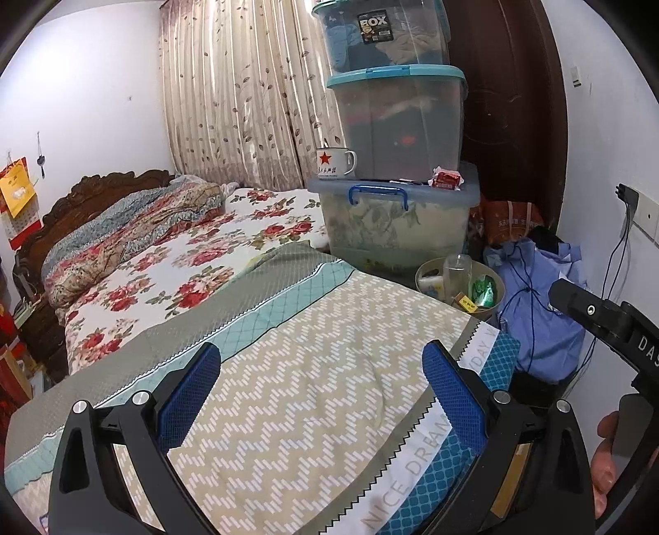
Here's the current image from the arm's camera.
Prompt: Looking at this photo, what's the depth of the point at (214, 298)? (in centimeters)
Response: Around 57.9 cm.

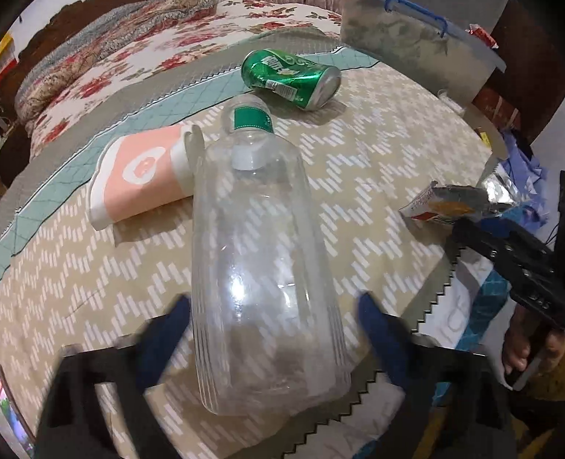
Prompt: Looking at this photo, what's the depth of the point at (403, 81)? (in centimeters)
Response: Around 31.5 cm.

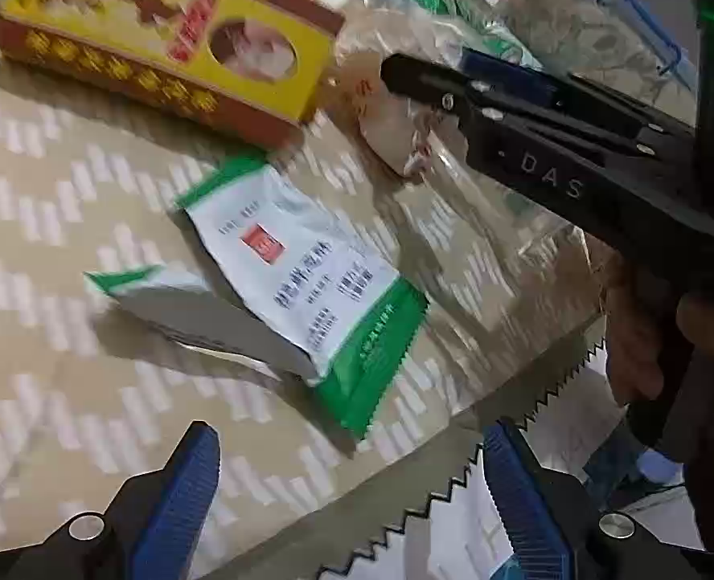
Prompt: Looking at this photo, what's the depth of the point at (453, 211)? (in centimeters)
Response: Around 25.8 cm.

